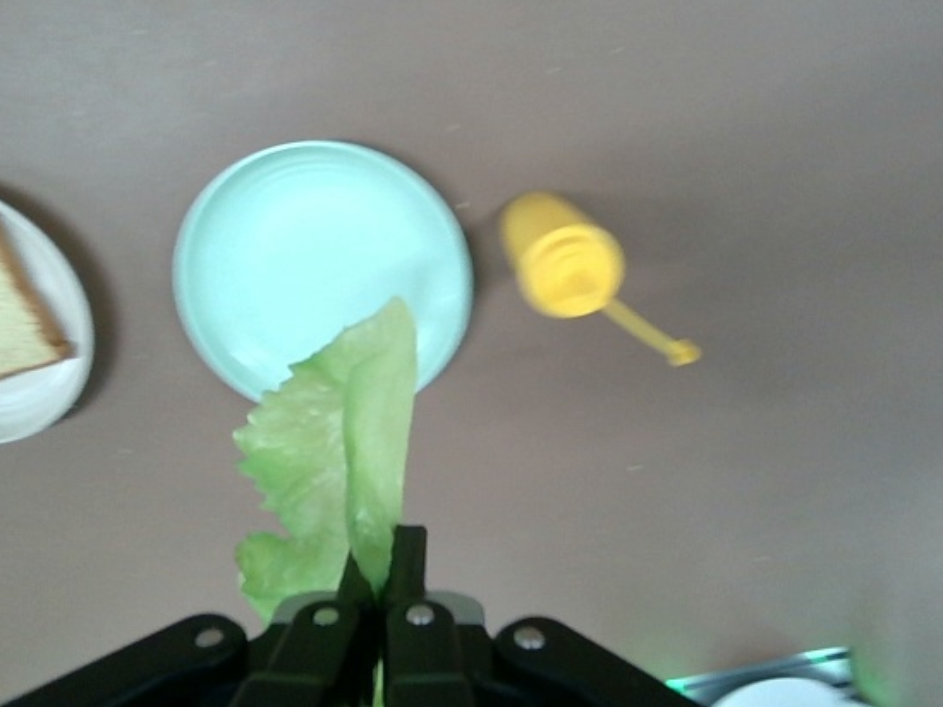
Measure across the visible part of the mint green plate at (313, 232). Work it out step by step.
Physical size ≈ 20.1 cm
Edge pixels: (175, 278), (467, 256)
Apparent size = √((467 − 175)² + (278 − 256)²) = 293 px
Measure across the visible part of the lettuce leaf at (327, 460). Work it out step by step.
Physical size ≈ 3.9 cm
Edge pixels: (243, 460), (404, 460)
Apparent size = 404 − 243 = 161 px
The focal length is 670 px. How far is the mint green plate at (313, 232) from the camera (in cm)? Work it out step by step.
Distance from the camera = focal length × physical size ÷ apparent size = 670 × 20.1 ÷ 293 = 46.0 cm
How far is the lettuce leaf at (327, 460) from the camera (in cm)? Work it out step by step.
Distance from the camera = focal length × physical size ÷ apparent size = 670 × 3.9 ÷ 161 = 16.2 cm
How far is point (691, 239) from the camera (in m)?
0.47
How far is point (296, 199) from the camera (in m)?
0.45
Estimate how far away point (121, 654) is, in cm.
10.6
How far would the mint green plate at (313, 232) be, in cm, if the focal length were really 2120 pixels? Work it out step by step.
Distance from the camera = focal length × physical size ÷ apparent size = 2120 × 20.1 ÷ 293 = 145.4 cm
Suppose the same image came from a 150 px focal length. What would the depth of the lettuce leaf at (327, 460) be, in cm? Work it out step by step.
Distance from the camera = focal length × physical size ÷ apparent size = 150 × 3.9 ÷ 161 = 3.6 cm
